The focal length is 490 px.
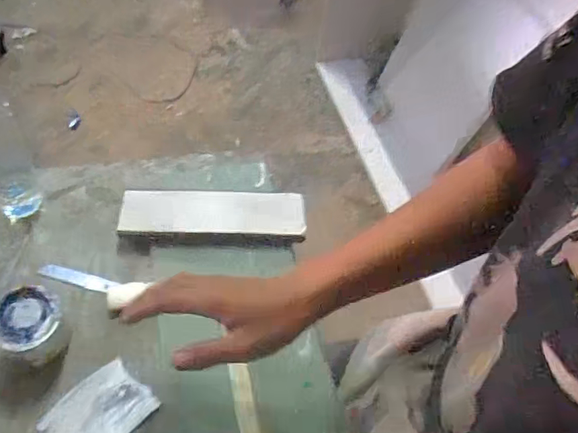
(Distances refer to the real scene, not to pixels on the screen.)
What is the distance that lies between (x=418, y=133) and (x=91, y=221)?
5.354 ft

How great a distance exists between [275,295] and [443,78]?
179.7cm

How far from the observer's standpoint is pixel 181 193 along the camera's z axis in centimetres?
63.6

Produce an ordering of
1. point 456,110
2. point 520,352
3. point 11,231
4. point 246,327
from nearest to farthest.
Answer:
point 520,352, point 246,327, point 11,231, point 456,110

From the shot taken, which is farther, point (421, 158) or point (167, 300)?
point (421, 158)

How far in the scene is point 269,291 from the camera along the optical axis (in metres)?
0.419

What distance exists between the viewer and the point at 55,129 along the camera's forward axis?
1.797 meters

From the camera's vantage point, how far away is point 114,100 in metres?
1.880

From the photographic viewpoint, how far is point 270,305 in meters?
0.409

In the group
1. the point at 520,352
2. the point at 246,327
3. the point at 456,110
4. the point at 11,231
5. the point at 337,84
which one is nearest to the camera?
the point at 520,352

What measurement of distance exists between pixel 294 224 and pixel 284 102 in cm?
140.5

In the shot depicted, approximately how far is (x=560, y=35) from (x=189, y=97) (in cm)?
179.7

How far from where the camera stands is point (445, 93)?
203.6 centimetres

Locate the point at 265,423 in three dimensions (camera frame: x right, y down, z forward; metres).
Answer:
(-0.026, 0.215, 0.507)

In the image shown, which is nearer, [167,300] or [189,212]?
[167,300]

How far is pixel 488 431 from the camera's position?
31.6 cm

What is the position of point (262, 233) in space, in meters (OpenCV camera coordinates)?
(-0.036, 0.021, 0.623)

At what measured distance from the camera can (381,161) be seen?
2.051 m

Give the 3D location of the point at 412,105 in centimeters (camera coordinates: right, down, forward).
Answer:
(47.5, -44.3, 202.4)

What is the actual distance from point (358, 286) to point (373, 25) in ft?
5.036

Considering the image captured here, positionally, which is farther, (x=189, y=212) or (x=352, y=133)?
(x=352, y=133)

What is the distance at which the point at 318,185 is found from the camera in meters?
1.967

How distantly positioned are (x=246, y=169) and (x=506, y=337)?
0.476 meters
